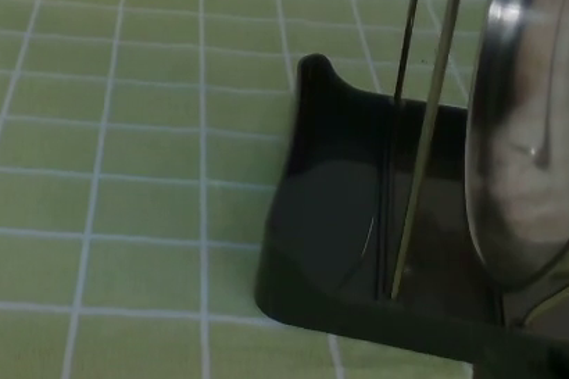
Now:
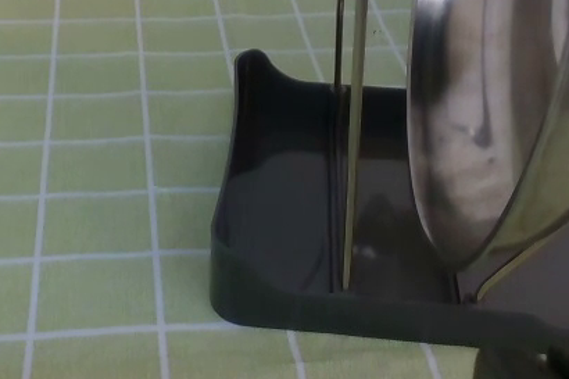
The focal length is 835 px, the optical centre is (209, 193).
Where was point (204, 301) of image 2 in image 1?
[248, 296]
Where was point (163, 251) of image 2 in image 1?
[211, 243]
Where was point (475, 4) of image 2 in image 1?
[547, 31]
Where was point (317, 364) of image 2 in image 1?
[356, 370]
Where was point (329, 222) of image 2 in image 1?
[378, 233]
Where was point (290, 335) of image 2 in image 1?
[331, 338]
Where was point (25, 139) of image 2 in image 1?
[83, 119]
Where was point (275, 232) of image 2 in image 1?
[323, 236]
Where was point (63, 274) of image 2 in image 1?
[111, 253]
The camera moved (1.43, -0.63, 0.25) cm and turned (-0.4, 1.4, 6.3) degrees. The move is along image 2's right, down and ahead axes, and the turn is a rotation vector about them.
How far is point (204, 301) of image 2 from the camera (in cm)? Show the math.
Same point in image 1: (248, 296)
Lens distortion: small
With the camera's turn undone = (248, 296) rotated by (0.4, -1.4, -6.3) degrees = (238, 286)
Parallax in x = 238 − 204 = 34 px
Pixels from centre = 238 − 209 = 29 px
Depth = (focal length × move right − pixels from centre × move ahead) / parallax = (835 × 1.43 − 29 × 0.25) / 34 = (1194.05 − 7.25) / 34 = 1186.8 / 34 = 34.9 cm
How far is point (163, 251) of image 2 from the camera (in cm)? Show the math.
Same point in image 1: (211, 243)
Lens distortion: small
With the camera's turn undone = (211, 243) rotated by (0.4, -1.4, -6.3) degrees = (196, 238)
Parallax in x = 196 − 163 = 33 px
Pixels from centre = 196 − 209 = -13 px
Depth = (focal length × move right − pixels from centre × move ahead) / parallax = (835 × 1.43 − (-13) × 0.25) / 33 = (1194.05 − (-3.25)) / 33 = 1197.3 / 33 = 36.3 cm
